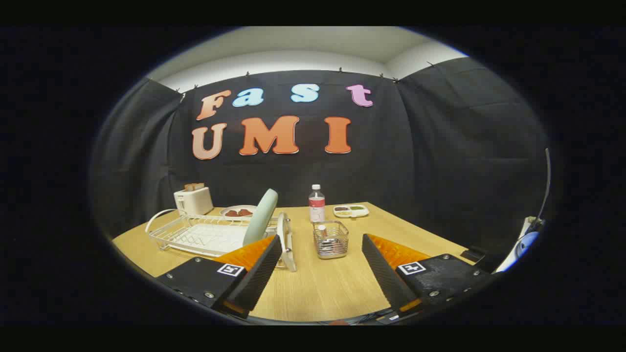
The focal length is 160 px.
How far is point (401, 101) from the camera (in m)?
0.85
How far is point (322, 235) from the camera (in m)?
0.36
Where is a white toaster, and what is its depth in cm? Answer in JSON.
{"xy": [194, 199], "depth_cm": 54.4}
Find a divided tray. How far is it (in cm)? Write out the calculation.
Position in the image: (351, 210)
Edge pixels: (333, 210), (368, 210)
Size in the image = 368 - 333 = 35 px
Physical size ≈ 15.7 cm
Depth = focal length * physical size / size in the image = 160 * 15.7 / 35 = 71.8 cm
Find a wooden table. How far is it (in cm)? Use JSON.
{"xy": [317, 288], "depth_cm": 23.9}
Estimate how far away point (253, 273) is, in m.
0.08
